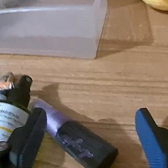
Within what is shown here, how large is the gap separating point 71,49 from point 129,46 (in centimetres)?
8.0

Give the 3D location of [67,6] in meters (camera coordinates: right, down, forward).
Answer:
(-0.018, -0.080, 0.173)

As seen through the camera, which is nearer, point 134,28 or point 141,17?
point 134,28

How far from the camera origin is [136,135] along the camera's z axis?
0.148m

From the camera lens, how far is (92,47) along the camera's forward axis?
209mm

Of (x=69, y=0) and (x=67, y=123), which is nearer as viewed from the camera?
(x=67, y=123)

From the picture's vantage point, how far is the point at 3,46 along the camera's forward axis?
239 mm

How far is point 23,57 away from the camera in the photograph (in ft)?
0.793

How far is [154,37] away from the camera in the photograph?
0.794 ft

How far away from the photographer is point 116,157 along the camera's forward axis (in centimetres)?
13.7

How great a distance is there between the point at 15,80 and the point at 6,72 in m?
0.027

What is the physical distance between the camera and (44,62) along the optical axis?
0.753 ft

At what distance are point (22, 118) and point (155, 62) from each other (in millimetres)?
166

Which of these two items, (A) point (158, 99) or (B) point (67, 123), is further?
(A) point (158, 99)

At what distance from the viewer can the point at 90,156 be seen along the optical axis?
4.56 inches

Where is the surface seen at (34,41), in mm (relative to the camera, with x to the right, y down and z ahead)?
(-64, -54, 219)

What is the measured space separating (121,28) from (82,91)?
13.8 centimetres
